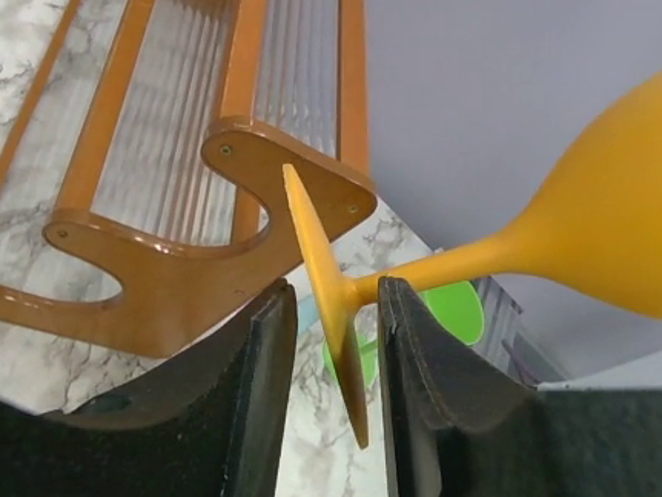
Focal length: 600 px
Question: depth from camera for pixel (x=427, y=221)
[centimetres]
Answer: 90.2 centimetres

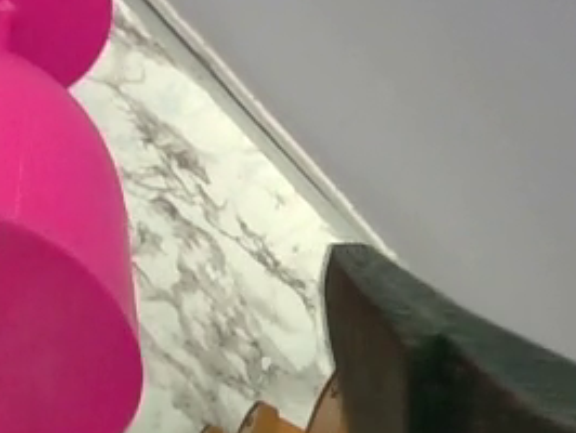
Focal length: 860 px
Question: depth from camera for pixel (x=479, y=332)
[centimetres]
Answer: 10.6 centimetres

